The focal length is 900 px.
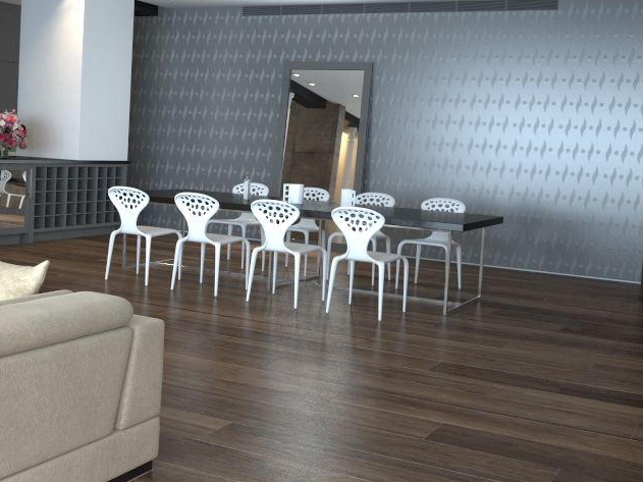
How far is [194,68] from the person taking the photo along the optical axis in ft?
38.9

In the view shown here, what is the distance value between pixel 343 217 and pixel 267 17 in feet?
17.4

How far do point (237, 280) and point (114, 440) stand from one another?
501 centimetres

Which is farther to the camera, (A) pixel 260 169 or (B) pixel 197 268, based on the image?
(A) pixel 260 169

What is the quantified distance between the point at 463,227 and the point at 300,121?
4618mm

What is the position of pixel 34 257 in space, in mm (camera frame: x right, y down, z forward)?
(-2871, 163, 8956)

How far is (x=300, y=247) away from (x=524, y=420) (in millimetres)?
3162

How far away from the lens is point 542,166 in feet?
32.7

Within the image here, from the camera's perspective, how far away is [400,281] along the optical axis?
877 centimetres

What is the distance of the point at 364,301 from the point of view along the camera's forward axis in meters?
7.57

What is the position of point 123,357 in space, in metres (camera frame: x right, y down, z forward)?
(-0.71, 0.42, 3.25)

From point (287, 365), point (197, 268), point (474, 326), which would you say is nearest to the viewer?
point (287, 365)

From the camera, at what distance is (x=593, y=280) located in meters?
9.66

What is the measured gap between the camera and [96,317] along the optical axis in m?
3.08

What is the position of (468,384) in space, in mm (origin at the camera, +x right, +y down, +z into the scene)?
(810, 792, 5086)

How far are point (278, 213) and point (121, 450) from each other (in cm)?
390

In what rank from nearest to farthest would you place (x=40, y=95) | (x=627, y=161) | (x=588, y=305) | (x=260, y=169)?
(x=588, y=305) < (x=627, y=161) < (x=40, y=95) < (x=260, y=169)

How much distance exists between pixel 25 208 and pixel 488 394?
6597 mm

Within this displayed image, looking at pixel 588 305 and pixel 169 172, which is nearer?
pixel 588 305

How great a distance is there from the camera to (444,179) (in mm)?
10474

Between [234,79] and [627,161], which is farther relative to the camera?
[234,79]

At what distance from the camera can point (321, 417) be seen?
4319mm

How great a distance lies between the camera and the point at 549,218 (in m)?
9.99
